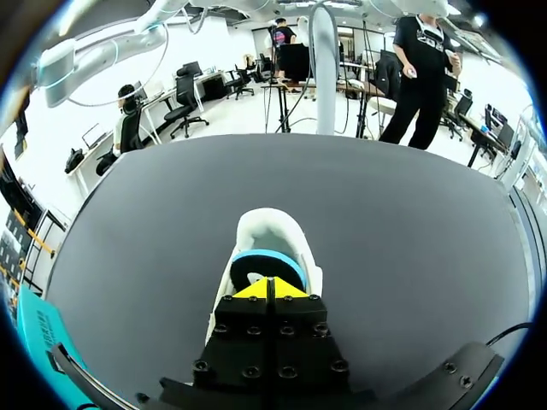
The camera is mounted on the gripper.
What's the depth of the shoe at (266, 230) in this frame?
around 119 mm
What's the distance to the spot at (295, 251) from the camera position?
around 115 mm
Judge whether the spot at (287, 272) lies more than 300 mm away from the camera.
no
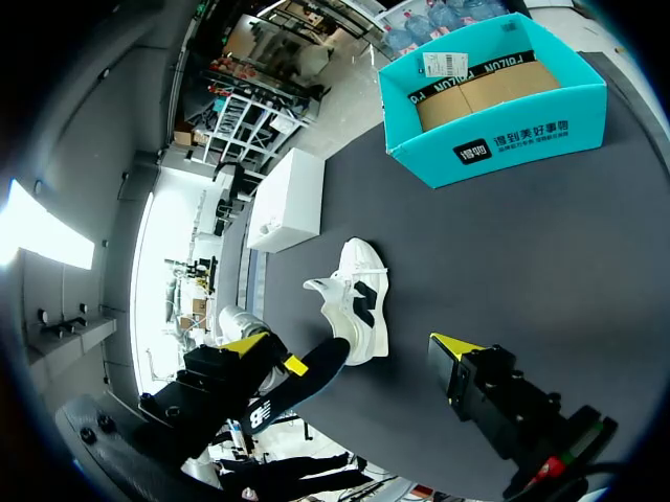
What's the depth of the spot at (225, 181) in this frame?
around 3187 mm
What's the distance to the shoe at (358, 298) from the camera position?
around 444 mm
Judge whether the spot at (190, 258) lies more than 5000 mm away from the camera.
no
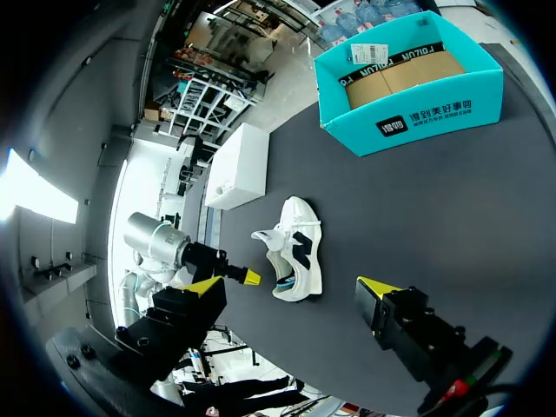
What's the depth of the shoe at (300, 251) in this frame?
around 443 mm
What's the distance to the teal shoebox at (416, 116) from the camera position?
around 244 mm
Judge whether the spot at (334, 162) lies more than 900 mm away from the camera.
no
